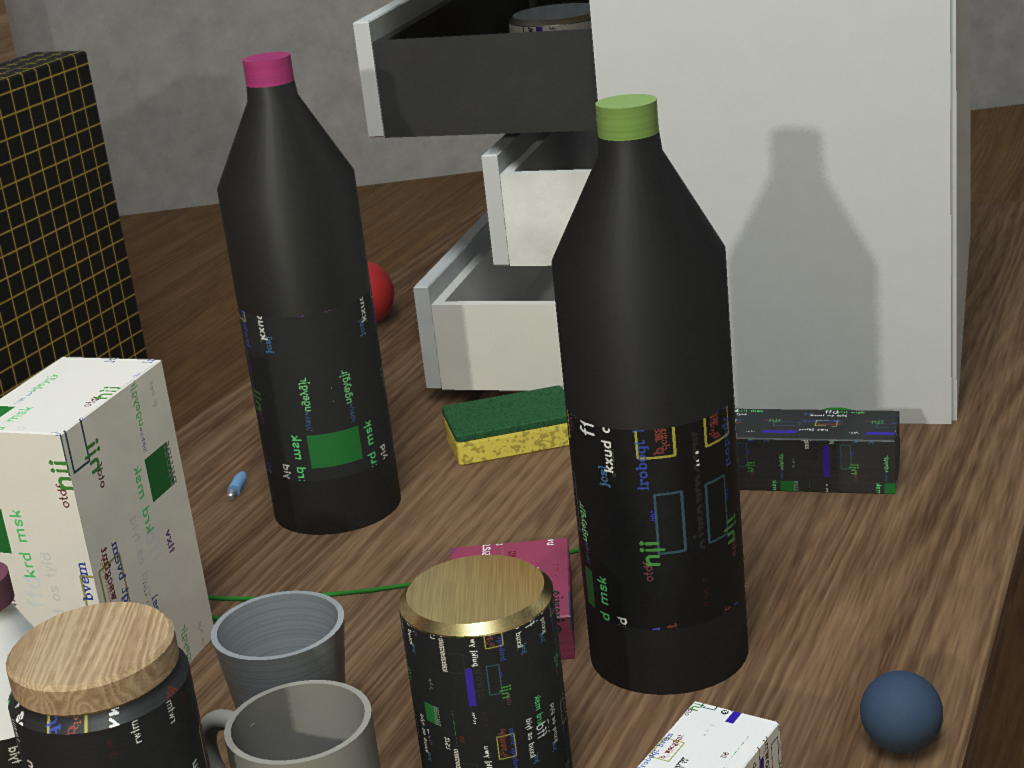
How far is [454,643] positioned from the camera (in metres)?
0.75

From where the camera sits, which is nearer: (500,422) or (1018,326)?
(500,422)

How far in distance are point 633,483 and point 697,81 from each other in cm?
38.1

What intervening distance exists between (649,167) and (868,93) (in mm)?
341

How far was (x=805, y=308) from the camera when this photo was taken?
1.15 metres

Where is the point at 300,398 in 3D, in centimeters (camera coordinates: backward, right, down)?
(-105.3, -13.6, 0.9)

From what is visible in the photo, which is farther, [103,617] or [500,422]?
[500,422]

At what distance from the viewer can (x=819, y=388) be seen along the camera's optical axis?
1.17 meters

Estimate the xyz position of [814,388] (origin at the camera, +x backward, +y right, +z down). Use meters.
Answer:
(-1.167, 0.216, 0.003)

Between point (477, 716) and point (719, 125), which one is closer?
point (477, 716)

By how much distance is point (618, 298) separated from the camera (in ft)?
2.59

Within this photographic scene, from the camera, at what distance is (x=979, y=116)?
4.50 metres

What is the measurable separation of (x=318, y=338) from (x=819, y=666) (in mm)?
376

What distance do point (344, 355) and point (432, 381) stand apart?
0.740 feet

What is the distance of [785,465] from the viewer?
1.07 m

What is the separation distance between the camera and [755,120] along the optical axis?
110.3 cm

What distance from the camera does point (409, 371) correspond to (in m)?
1.35
